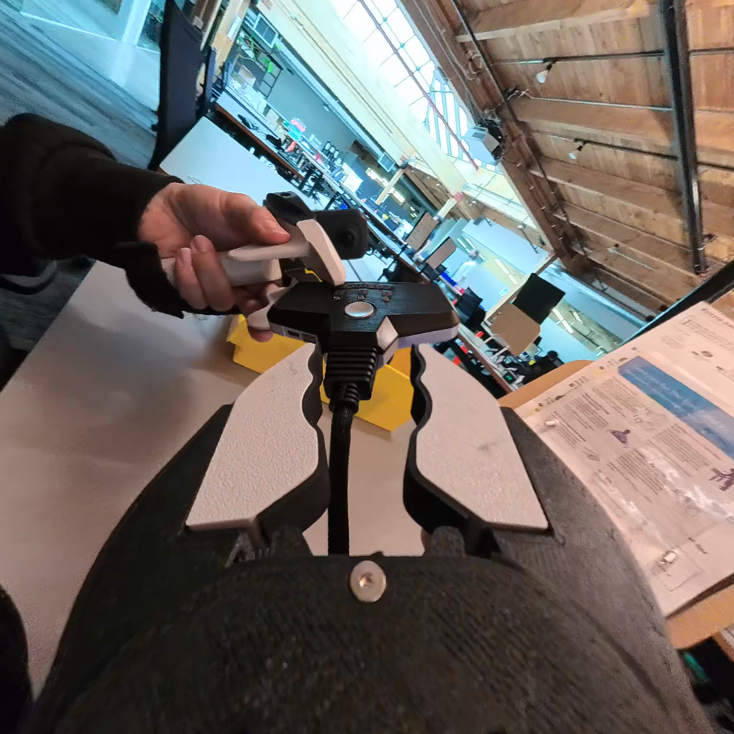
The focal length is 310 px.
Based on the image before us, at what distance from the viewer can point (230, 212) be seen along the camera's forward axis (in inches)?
8.11

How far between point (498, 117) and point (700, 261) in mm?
3488

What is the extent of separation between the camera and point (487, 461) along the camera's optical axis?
75 millimetres

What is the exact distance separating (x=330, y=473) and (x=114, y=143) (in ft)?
11.584

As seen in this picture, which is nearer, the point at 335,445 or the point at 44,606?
the point at 335,445

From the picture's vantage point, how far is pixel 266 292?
0.785ft

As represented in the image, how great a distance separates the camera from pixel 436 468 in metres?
0.073

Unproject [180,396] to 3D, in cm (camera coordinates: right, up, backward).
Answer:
(-16.9, -2.7, -28.0)

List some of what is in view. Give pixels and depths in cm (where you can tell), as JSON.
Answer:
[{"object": "black cable", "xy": [338, 468]}, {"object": "pale table", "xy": [79, 397], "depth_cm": 22.2}, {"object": "black HDMI switch", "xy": [361, 314], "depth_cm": 15.2}, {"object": "instruction sheet", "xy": [651, 449], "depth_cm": 43.3}, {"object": "yellow bin", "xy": [381, 393]}]

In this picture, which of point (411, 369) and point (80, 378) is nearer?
point (411, 369)

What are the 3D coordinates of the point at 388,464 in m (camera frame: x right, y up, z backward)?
(0.029, -0.134, -0.426)

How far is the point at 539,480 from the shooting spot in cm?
7.1

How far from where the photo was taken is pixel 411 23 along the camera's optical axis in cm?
398.3

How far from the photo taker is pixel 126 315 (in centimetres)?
30.5

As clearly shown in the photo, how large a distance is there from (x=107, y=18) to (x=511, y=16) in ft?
16.656

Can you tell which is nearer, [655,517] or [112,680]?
[112,680]

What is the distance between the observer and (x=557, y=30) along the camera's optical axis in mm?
3261

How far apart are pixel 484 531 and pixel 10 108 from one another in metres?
3.168
